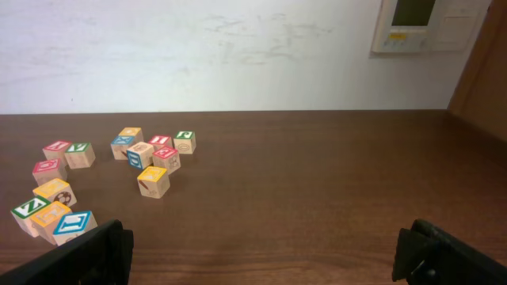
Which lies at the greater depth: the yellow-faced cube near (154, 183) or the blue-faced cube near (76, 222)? The yellow-faced cube.
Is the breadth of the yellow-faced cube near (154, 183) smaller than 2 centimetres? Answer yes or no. No.
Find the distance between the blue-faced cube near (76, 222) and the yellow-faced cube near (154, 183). About 9.6 centimetres.
